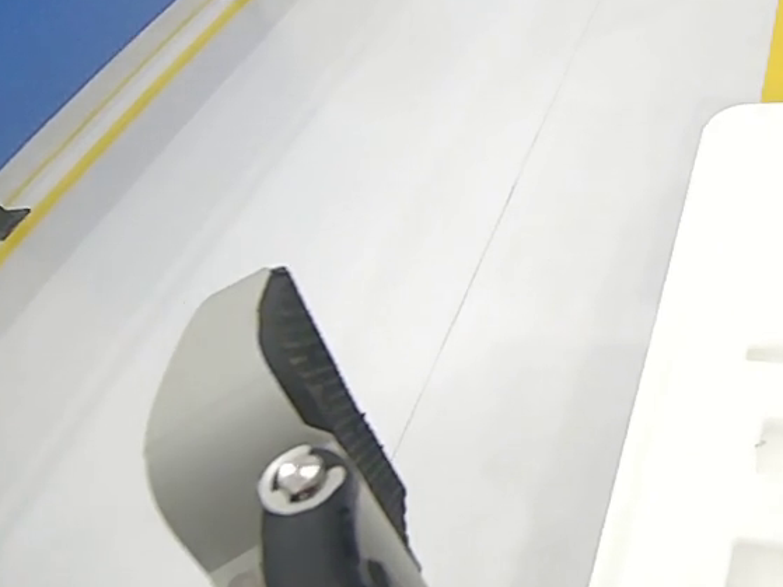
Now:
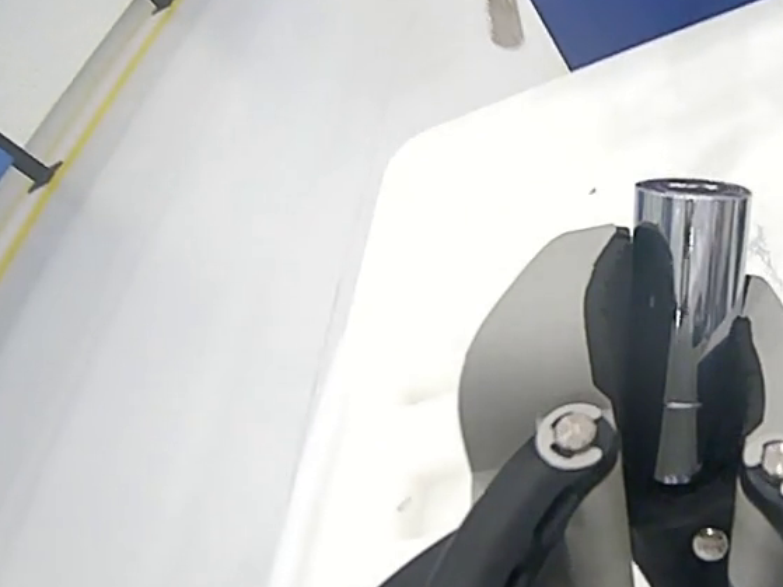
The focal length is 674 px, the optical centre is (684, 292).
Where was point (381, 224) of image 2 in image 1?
[702, 181]
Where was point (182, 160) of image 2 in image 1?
[378, 16]
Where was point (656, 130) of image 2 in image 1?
out of view
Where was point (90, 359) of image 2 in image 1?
[260, 175]
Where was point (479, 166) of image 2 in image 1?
out of view
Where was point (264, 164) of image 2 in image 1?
[458, 45]
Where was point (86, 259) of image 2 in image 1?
[268, 80]
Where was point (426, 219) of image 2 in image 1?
[748, 191]
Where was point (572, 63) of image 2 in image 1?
out of view
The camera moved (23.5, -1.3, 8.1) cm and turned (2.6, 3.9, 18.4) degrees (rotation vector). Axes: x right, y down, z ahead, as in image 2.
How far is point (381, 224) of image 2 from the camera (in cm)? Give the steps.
Match in image 1: (702, 181)
Lens distortion: small
Without the rotation = (702, 181) rotated by (-2.6, -3.9, -18.4) degrees = (626, 219)
Shift in x = 626 - 381 = 245 px
Pixels from centre = 626 - 684 = -58 px
Depth = (focal length · move right - pixels from centre · move ahead) / shift = (674 · 23.5 - (-58) · 8.1) / 245 = (15839 - (-469.8)) / 245 = 16308.8 / 245 = 66.6 cm
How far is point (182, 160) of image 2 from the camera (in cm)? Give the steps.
Match in image 1: (378, 16)
Lens distortion: too large to triangulate
Depth ≈ 231.6 cm
